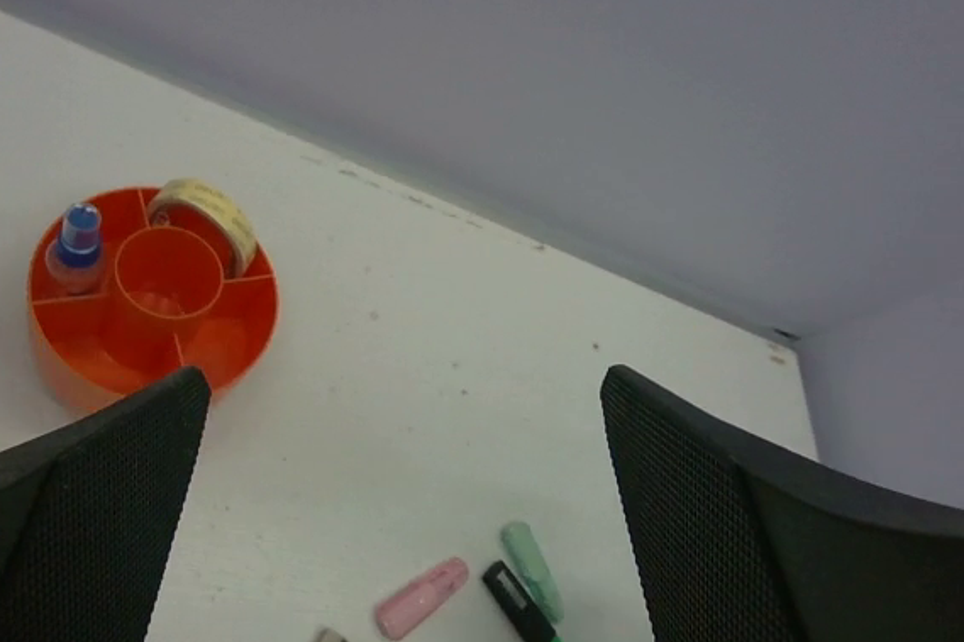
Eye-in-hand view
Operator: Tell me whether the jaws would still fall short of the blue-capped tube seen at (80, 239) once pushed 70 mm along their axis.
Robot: yes
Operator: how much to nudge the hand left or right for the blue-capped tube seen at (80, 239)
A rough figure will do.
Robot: 0.17 m to the left
